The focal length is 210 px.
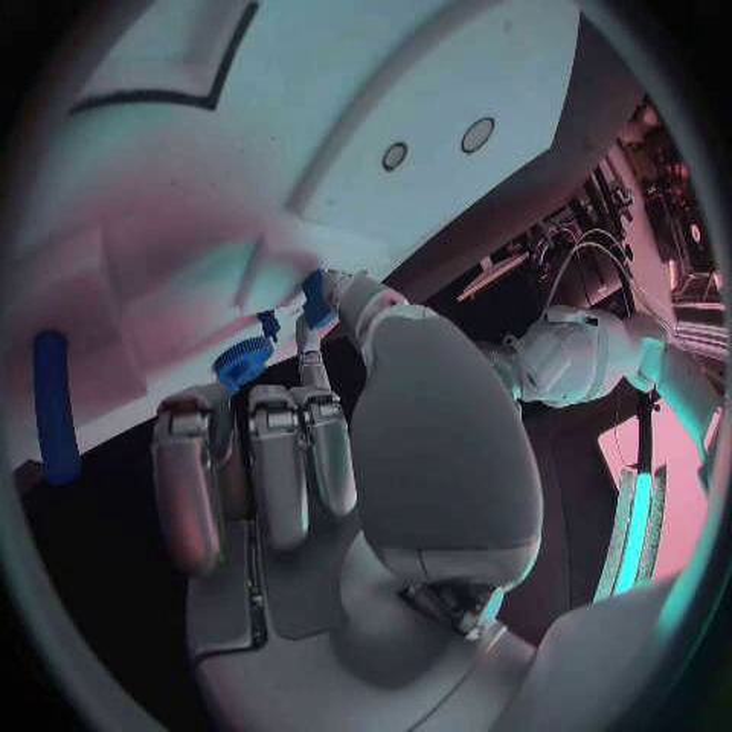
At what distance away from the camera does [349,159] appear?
0.212ft

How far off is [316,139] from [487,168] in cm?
13.1

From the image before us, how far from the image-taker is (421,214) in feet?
0.435

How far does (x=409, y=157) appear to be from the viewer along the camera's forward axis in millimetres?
76

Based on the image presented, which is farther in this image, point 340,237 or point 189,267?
point 340,237

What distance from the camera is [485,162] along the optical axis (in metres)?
0.098

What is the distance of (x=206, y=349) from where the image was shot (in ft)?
0.439

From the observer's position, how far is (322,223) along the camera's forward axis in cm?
9.3

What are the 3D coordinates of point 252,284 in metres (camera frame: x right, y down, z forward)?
(-0.059, -0.035, 0.099)

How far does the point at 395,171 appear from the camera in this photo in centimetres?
8.1

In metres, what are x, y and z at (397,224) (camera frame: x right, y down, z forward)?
(0.026, -0.080, 0.131)

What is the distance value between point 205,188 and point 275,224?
0.121 ft

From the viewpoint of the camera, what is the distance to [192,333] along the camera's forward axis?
0.105 meters

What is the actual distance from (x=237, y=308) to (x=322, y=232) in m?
0.070

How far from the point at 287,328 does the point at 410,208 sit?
15.1 centimetres

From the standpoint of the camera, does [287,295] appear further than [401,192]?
Yes

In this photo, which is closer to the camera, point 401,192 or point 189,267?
point 189,267

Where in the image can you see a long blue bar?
(52, 403)
